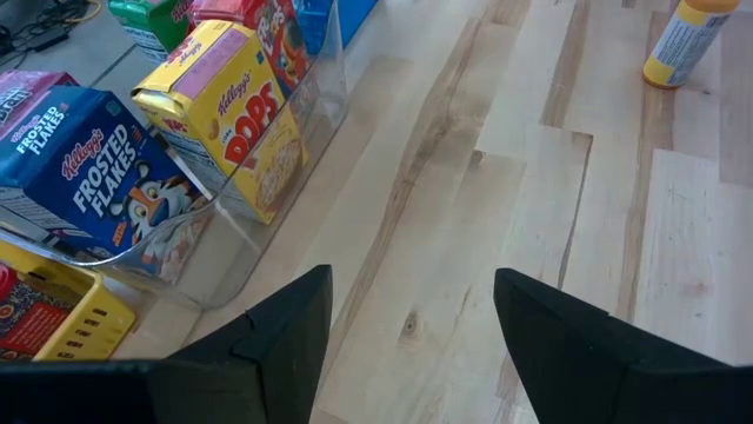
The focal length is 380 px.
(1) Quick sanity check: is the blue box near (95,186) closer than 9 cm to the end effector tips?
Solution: Nope.
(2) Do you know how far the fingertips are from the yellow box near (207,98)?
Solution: Around 16.7 cm.
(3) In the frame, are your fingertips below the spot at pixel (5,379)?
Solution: Nope.
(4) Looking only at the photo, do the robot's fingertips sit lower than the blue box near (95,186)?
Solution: Yep.
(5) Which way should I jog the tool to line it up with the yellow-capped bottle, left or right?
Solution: Right.
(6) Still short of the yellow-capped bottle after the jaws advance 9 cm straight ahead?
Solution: Yep.
